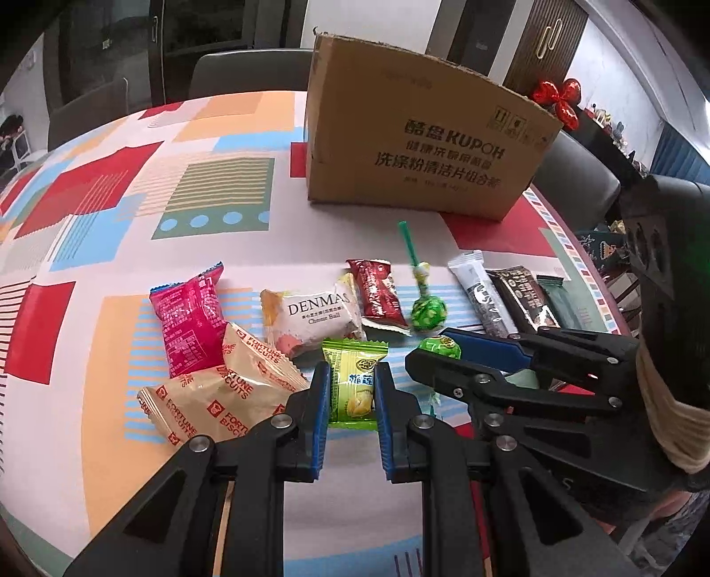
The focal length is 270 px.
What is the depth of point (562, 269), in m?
0.27
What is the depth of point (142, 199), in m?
0.21
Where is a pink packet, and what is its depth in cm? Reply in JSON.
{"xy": [188, 309], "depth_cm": 13.0}
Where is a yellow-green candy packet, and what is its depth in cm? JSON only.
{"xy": [353, 359], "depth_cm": 12.2}
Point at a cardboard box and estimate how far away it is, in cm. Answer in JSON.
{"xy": [405, 129], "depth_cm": 17.7}
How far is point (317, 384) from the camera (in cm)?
10.0
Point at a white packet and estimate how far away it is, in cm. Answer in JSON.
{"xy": [467, 267], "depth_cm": 20.9}
